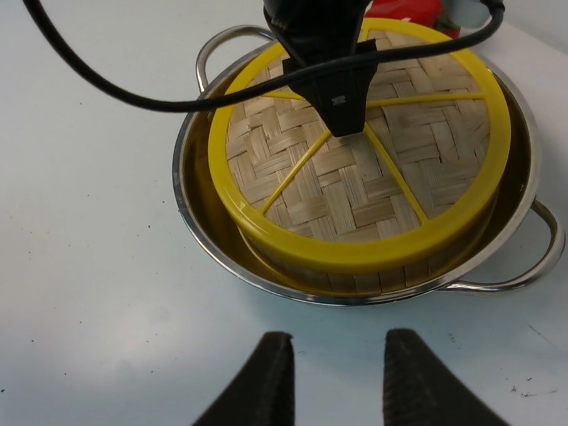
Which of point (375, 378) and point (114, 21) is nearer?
point (375, 378)

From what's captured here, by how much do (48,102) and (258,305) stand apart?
357 millimetres

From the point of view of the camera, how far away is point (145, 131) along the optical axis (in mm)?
595

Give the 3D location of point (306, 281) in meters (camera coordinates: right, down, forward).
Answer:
(0.016, 0.050, 0.413)

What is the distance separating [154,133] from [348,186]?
270mm

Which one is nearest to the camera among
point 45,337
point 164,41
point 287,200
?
point 287,200

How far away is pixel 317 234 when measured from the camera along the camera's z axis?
39.1 cm

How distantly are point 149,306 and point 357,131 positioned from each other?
0.733ft

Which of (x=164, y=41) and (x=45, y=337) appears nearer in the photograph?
(x=45, y=337)

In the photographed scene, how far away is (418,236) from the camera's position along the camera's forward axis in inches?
14.63

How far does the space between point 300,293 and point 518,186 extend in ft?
0.59

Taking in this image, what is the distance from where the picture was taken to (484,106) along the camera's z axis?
411 millimetres

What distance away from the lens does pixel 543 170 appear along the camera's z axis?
0.49 meters

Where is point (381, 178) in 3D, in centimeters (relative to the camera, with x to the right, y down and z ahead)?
(6.8, -2.4, 39.4)

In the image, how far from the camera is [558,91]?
545mm

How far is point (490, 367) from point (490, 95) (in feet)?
0.65

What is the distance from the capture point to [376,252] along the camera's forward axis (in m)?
0.37

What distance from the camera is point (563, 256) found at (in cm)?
44.3

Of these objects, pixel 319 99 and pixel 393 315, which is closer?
pixel 319 99

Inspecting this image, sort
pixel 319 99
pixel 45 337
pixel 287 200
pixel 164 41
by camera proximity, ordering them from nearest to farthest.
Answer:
pixel 319 99
pixel 287 200
pixel 45 337
pixel 164 41

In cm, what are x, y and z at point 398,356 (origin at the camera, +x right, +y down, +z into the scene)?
(2.1, 2.6, 10.0)

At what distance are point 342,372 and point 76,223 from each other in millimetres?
285

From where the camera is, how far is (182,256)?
0.50m
